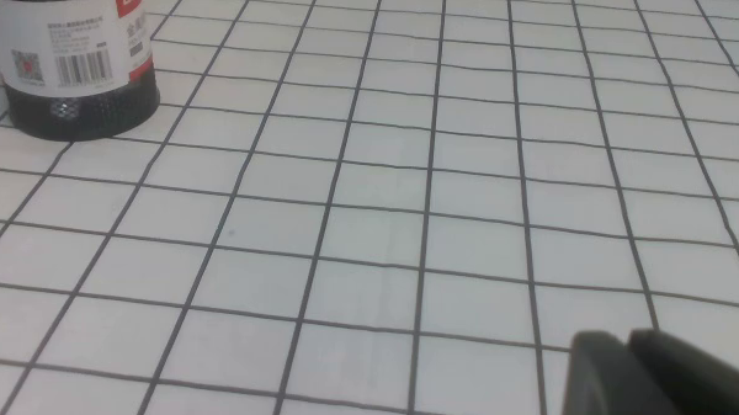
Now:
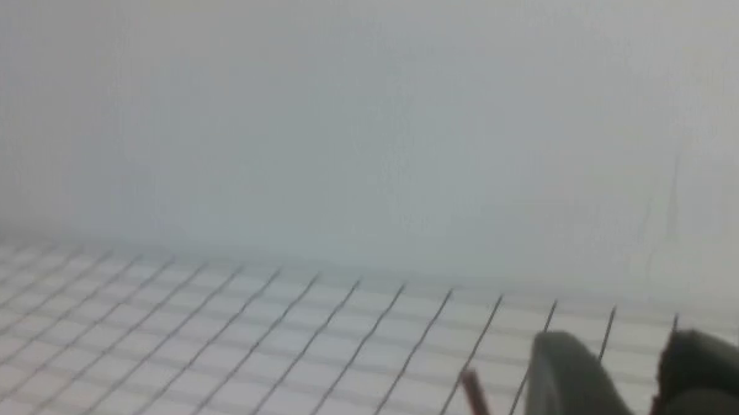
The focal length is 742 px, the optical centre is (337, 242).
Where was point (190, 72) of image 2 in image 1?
out of view
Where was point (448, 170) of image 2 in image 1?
out of view
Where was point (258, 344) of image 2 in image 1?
out of view
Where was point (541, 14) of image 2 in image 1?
out of view
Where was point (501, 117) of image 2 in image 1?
out of view
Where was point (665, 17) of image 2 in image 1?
out of view
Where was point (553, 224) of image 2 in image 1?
out of view
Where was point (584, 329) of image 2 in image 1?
out of view
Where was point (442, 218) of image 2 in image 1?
out of view
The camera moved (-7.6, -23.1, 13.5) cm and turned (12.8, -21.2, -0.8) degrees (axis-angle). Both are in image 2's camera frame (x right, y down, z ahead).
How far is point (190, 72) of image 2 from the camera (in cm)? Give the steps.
Same point in image 1: out of view, so can't triangulate
Depth ~ 72.5 cm
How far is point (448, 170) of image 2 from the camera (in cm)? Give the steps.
Same point in image 1: out of view, so can't triangulate
Depth ~ 64.9 cm
